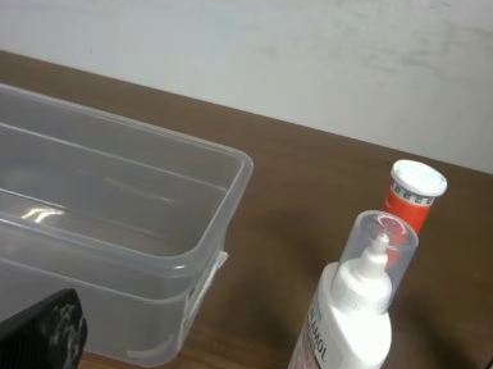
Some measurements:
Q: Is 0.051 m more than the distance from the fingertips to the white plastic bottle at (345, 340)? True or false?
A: false
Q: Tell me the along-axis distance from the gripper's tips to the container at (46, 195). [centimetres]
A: 23.7 cm
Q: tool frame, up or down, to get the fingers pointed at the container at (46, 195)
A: down
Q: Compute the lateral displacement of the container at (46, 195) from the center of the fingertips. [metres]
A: left by 0.205 m
